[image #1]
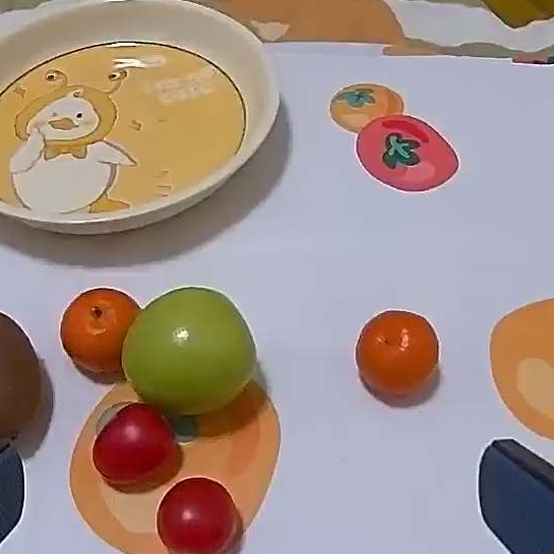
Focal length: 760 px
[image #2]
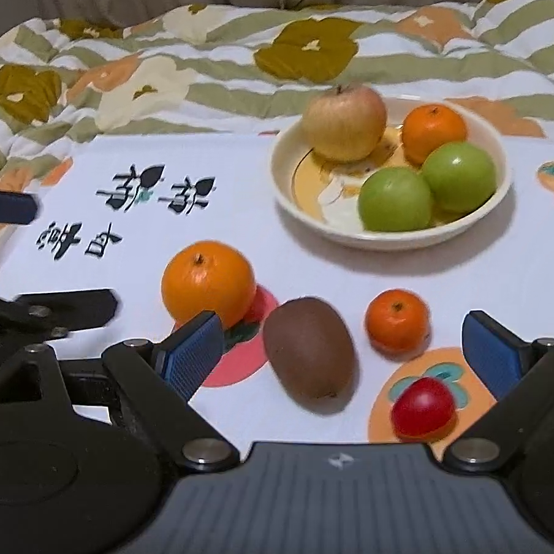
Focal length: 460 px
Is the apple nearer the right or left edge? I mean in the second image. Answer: Right
